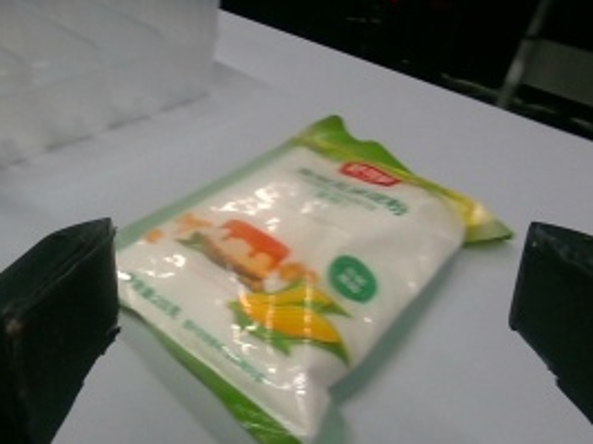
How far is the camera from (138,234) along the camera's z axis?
250 mm

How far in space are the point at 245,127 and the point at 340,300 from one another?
0.209 metres

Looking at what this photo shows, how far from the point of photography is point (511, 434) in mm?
206

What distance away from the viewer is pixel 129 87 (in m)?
0.343

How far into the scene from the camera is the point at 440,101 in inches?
18.52

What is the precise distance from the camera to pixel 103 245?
0.084 metres

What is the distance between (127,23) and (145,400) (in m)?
0.299

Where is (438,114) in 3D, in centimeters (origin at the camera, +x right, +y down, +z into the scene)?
(12.8, -9.8, 44.6)

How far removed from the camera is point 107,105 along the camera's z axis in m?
0.337

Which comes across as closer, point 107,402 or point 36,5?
point 107,402

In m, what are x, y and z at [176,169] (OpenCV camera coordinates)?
(-0.082, -0.036, 0.326)

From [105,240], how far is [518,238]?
0.289 m

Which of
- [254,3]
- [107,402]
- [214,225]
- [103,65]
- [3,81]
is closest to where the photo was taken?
[107,402]

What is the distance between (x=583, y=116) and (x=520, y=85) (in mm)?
436

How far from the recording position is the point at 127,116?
0.359m

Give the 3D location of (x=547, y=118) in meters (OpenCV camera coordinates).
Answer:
(1.007, -0.416, 2.007)

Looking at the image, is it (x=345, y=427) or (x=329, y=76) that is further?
(x=329, y=76)

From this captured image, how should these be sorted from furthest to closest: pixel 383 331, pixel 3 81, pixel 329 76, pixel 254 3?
pixel 254 3 → pixel 329 76 → pixel 3 81 → pixel 383 331

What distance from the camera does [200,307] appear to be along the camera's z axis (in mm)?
213

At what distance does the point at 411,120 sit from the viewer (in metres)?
0.430

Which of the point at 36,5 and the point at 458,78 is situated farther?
the point at 458,78

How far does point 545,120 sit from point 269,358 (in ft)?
7.005

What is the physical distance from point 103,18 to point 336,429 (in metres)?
0.361
